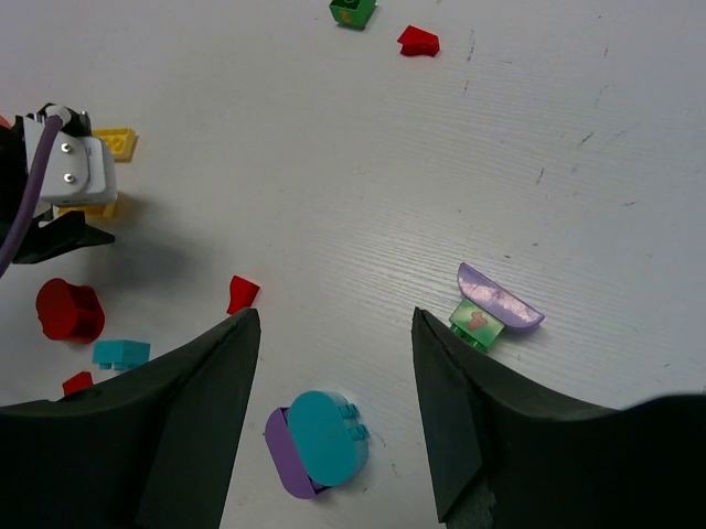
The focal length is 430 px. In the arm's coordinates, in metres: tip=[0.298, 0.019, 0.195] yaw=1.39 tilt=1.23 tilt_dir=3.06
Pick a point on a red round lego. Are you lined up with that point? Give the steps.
Red round lego: at (70, 311)
Where the gripper would land if lowered straight down: (413, 371)
Gap right in the picture ≈ -0.304 m
Gap up in the picture ≈ 0.055 m
Picture right, in the arm's axes = (cos(yaw), sin(yaw)) = (cos(1.39), sin(1.39)) = (0.180, 0.984)
Picture up, in the arm's axes = (-sin(yaw), cos(yaw)) = (-0.984, 0.180)
Move = gap right × picture right + gap up × picture up = -0.304 × (0.180, 0.984) + 0.055 × (-0.984, 0.180) = (-0.109, -0.289) m
Goal = tip + move = (0.298, 0.019) + (-0.109, -0.289) = (0.189, -0.270) m
Distance to move = √((-0.109)² + (-0.289)²) = 0.309 m
Lined up (within 0.02 m)? 0.309 ≥ 0.02, so no
